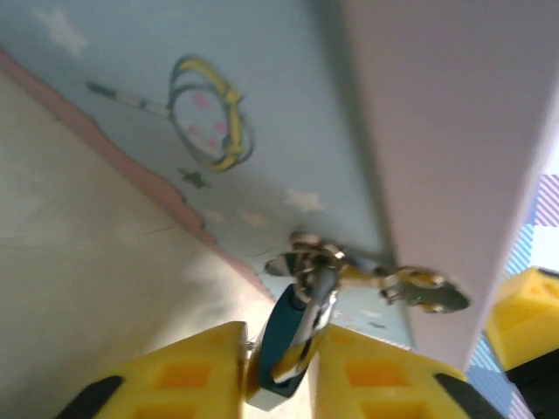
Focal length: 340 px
Q: depth from camera for the surface at 22,120
Answer in cm.
A: 6.1
Q: Let me know how far beyond the surface at 519,55 the padlock at 278,349 sits along the viewing direction. Answer in cm.
A: 4.2
Q: How far apart, point to point, are the surface at 485,354 and the padlock at 278,349? Answer in cm.
A: 68.4
Q: From where this photo was taken, how far away is the surface at 485,354? Answer in cm.
A: 60.1
Q: Could you estimate how far the surface at 534,367 is from the camera? Answer in cm.
A: 18.4
Q: Say the depth of the surface at 140,305. Answer in cm.
A: 8.7
